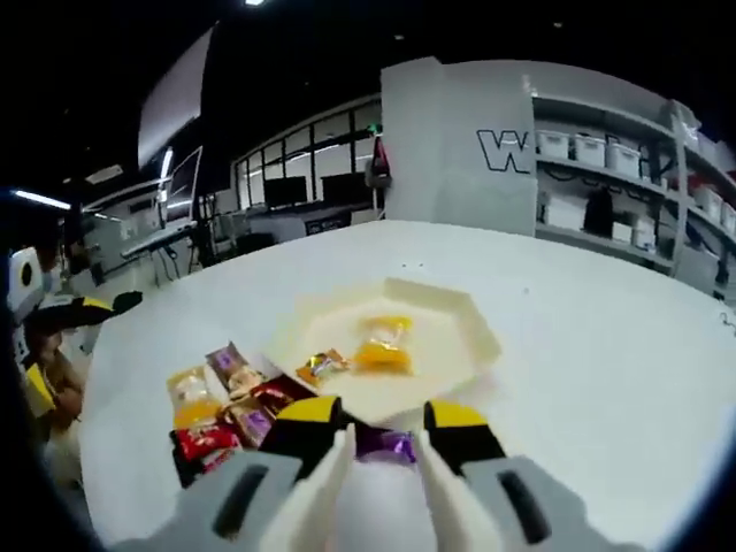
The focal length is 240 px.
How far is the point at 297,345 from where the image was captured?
8.83 inches

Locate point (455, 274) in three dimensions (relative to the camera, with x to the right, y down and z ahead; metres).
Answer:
(0.142, -0.030, 0.434)

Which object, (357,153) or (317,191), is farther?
(317,191)

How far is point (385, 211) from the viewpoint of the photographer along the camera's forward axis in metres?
2.65

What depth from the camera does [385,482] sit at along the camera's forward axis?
11.1 centimetres

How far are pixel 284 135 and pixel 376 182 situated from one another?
2843 mm

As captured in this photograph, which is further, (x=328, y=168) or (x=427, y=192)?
(x=328, y=168)

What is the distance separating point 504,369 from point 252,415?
0.707ft

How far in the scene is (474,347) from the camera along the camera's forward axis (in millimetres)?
205

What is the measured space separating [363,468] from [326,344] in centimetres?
13.7

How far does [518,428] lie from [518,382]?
52mm

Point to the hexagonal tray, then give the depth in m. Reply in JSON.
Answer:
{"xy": [460, 334], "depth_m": 0.238}

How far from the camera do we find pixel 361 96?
2.56 m

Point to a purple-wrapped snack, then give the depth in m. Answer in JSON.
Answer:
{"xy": [385, 442], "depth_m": 0.131}

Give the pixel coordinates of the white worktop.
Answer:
(598, 368)

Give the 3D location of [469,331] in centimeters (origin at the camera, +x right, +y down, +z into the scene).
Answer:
(9.0, 4.2, 22.9)

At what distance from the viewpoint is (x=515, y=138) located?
1.78 m

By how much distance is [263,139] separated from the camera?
392.3 centimetres

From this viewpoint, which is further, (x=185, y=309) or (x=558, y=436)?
(x=185, y=309)

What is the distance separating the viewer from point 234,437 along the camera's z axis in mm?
126
